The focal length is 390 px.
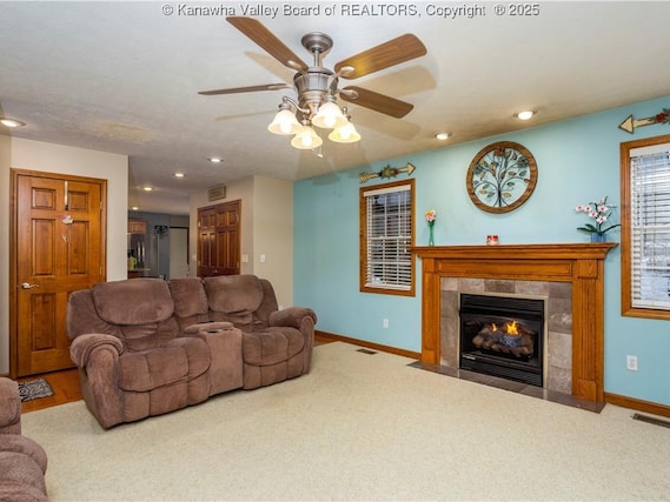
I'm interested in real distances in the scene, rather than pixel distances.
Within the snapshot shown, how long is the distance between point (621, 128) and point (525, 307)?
5.77ft

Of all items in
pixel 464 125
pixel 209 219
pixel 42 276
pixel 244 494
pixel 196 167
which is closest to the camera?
pixel 244 494

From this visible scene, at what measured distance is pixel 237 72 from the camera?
2.63 metres

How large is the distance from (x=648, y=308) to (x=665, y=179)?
1.04 meters

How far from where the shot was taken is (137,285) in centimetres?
364

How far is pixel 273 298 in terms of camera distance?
14.7 feet

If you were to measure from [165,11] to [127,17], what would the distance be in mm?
221

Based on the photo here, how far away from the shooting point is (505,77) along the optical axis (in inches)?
104

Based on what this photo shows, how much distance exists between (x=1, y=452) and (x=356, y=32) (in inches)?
99.5

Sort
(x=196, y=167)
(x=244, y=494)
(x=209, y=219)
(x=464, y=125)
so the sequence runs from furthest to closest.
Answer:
(x=209, y=219) > (x=196, y=167) > (x=464, y=125) > (x=244, y=494)

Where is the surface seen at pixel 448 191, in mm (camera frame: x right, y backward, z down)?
(1295, -4375, -684)

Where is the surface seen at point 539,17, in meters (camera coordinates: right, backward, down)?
(1.06, -1.97, -1.21)

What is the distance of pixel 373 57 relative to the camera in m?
1.75

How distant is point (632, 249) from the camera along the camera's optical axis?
3.10 m

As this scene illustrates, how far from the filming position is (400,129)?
12.5 feet

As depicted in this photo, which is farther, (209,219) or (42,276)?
(209,219)

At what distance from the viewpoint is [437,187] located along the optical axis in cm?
448

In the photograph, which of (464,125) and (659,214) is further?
(464,125)

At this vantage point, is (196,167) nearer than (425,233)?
No

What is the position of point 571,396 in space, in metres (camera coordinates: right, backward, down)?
(2.08, -3.32, 1.28)

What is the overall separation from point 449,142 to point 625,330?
246 cm

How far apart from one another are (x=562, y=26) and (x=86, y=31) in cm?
260

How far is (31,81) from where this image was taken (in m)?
2.83
